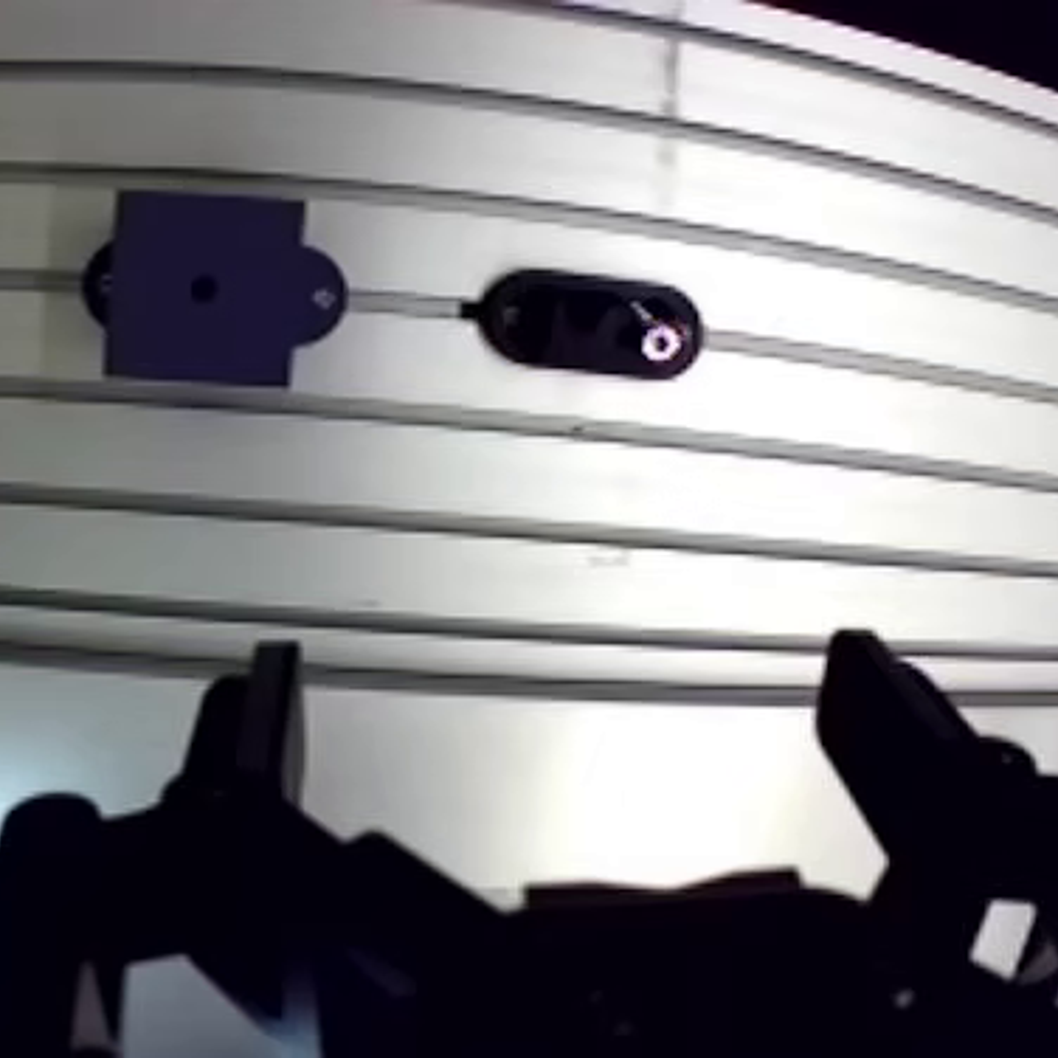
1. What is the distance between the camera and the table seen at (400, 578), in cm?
51
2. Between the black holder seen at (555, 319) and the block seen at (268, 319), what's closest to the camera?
block
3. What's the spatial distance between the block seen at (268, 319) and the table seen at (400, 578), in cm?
15
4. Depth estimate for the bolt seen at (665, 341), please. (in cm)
45
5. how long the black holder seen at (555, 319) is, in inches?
5
